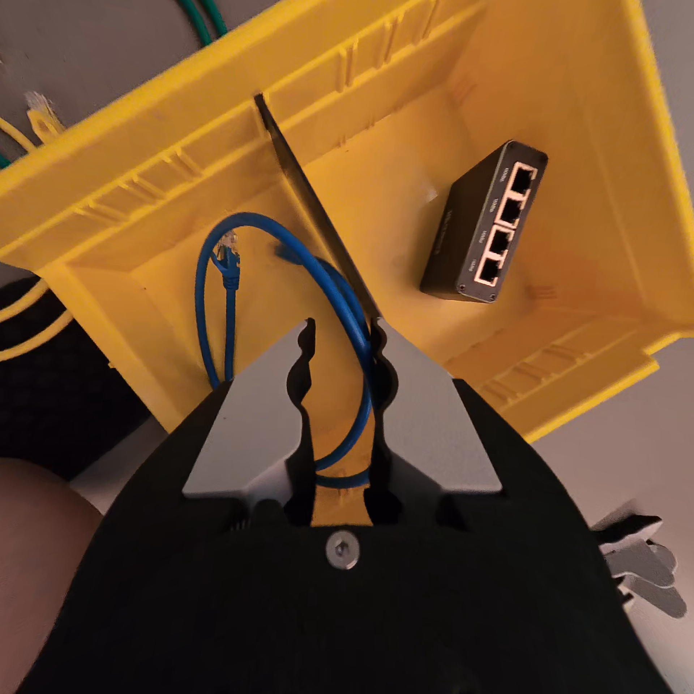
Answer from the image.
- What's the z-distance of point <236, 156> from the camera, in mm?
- 156 mm
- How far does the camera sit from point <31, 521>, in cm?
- 17.4 cm
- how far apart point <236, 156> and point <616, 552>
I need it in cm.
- 51.0 cm
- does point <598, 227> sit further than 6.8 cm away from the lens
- Yep
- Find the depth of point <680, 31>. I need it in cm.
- 21.3 cm
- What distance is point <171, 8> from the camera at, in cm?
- 18.3 cm
